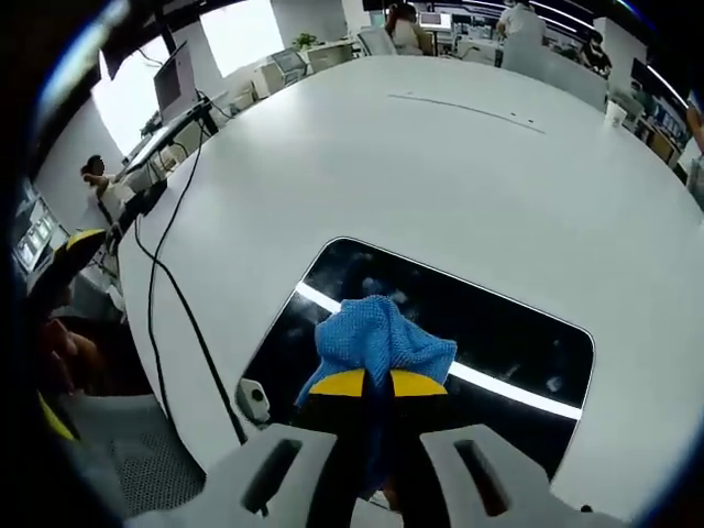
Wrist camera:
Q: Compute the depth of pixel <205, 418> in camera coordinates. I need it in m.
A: 0.125
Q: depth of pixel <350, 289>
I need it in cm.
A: 16.0
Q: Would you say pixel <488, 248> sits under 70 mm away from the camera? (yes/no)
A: No.
